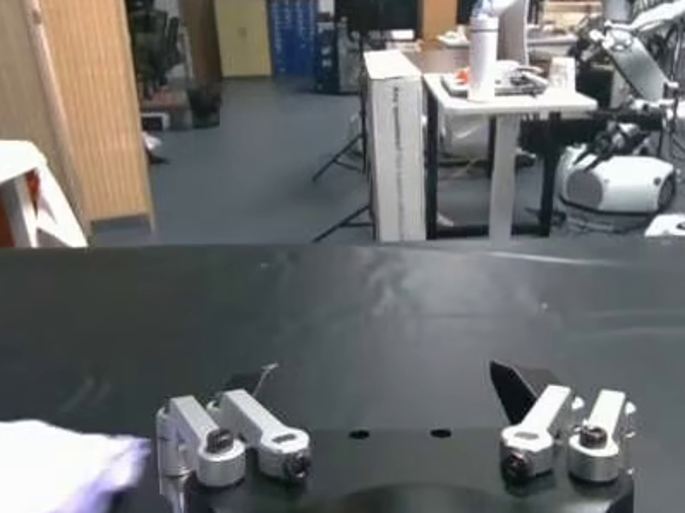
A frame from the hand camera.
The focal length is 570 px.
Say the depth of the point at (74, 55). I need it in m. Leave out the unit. 2.35
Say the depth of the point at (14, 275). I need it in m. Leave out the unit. 0.61
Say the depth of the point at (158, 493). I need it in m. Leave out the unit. 0.34
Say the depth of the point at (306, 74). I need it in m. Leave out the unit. 7.29
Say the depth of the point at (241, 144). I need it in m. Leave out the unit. 4.38
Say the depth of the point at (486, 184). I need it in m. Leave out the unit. 3.21
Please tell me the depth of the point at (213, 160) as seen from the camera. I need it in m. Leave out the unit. 4.01
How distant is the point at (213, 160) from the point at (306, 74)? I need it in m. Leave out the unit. 3.71
